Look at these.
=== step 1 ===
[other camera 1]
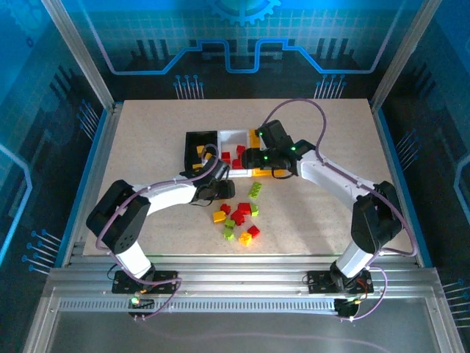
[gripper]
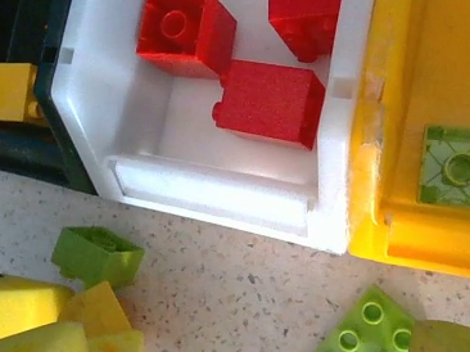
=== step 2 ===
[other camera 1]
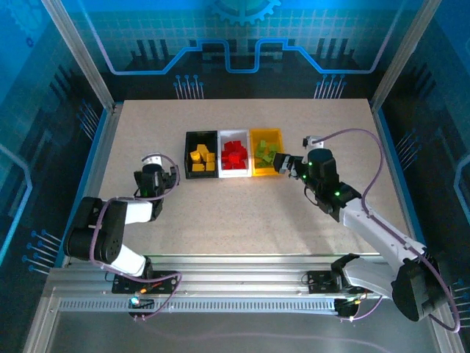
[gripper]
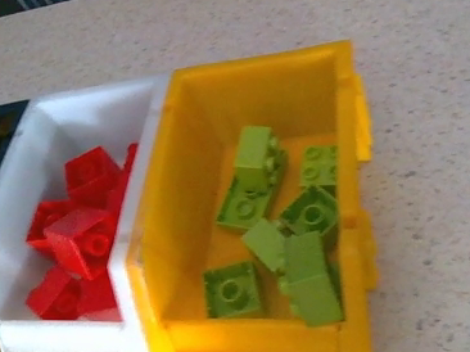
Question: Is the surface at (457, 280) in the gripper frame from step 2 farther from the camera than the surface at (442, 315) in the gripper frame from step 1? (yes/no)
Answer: Yes

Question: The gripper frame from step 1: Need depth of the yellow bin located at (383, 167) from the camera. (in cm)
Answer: 17.0 cm

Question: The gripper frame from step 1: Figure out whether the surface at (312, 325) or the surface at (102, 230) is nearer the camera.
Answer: The surface at (312, 325)

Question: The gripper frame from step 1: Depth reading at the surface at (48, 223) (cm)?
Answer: 29.4 cm

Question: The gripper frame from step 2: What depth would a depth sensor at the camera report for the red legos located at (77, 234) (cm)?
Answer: 30.4 cm

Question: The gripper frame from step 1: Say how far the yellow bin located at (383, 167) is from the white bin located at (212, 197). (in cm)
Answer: 7.6 cm

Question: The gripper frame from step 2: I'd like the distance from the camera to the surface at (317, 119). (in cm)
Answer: 34.4 cm

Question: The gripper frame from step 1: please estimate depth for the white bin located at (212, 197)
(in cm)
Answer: 21.5 cm

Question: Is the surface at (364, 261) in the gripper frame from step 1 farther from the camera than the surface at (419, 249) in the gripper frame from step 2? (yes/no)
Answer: No

